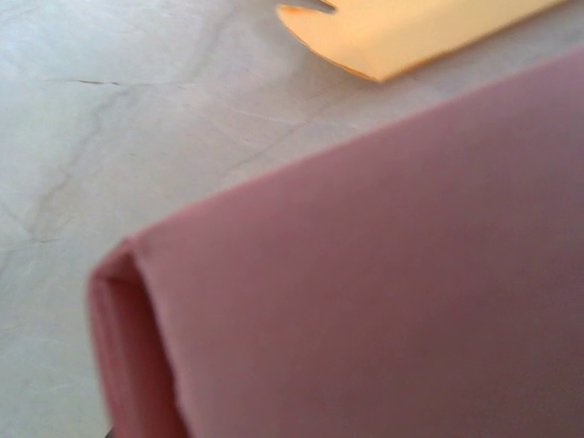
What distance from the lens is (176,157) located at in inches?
5.40

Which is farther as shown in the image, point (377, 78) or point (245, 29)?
point (245, 29)

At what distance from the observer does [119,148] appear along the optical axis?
140 millimetres

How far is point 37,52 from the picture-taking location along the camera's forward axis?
0.156 m

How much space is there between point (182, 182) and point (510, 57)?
0.134 metres

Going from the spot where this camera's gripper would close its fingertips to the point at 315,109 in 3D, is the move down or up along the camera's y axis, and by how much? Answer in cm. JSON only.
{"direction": "up", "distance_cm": 7.7}

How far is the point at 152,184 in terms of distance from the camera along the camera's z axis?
13.5 centimetres

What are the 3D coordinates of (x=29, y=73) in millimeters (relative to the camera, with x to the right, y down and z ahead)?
(-111, -64, 153)

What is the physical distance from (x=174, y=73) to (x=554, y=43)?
5.86 inches

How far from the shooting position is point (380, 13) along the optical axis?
141 mm

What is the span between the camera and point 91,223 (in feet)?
0.438

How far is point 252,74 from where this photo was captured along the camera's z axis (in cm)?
14.4

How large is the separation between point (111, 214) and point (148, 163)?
2.4 cm

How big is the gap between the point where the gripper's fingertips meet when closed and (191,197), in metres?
0.069

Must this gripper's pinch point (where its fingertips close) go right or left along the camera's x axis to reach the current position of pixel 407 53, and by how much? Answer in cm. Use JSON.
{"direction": "right", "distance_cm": 4.4}

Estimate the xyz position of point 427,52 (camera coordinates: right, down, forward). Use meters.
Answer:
(0.053, -0.063, 0.133)

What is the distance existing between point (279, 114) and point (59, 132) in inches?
3.55

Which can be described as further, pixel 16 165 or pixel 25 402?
pixel 16 165

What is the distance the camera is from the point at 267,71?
14.3 centimetres

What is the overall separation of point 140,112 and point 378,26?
10.1 cm

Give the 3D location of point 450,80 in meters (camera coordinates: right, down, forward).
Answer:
(0.062, -0.053, 0.135)

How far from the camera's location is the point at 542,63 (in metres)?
0.130

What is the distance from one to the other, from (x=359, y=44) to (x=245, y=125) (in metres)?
0.053

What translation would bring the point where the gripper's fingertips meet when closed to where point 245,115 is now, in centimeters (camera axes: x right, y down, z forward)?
(-1.7, -7.6, 4.6)
